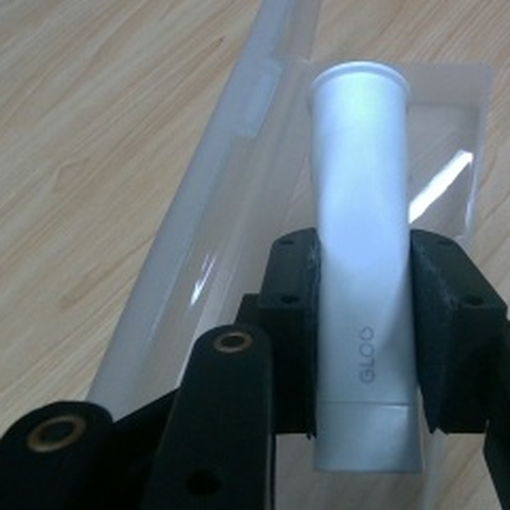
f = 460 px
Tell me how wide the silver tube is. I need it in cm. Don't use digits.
two centimetres

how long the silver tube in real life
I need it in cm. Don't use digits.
nine centimetres

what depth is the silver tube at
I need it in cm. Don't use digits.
nine centimetres

